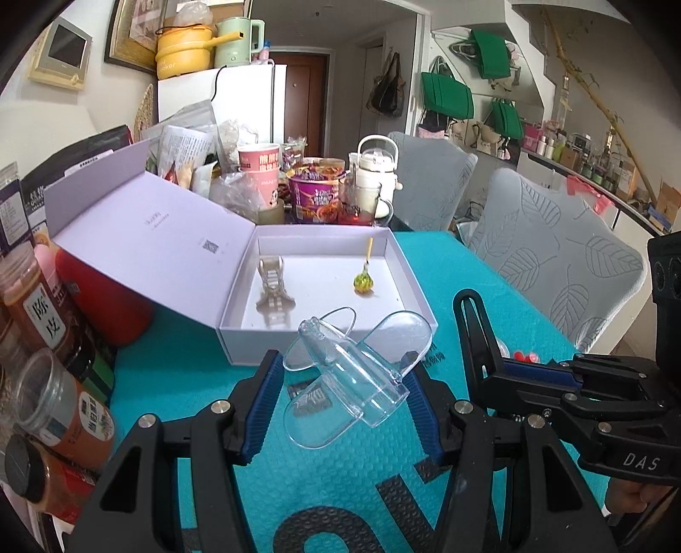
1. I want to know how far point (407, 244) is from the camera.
49.2 centimeters
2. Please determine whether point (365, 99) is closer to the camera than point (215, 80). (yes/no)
no
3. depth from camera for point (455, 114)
147.9 centimeters
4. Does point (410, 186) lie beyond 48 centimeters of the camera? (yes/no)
yes
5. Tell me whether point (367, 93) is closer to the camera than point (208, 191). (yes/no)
no
